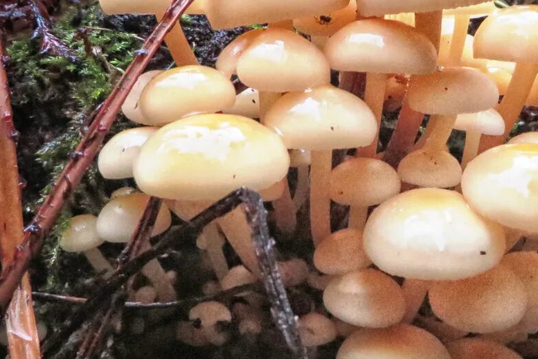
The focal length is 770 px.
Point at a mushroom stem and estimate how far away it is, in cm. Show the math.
Pixel: (319, 195)
Edge pixels: (318, 244), (320, 150)
Apparent span = √((320 - 318)² + (244 - 150)²) = 94 px
True span ≈ 2.7 cm
Distance = focal length × true span / apparent span = 770 × 2.7 / 94 = 22.1 cm
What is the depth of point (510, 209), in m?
0.184
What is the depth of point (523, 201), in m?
0.184
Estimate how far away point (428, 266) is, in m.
0.184
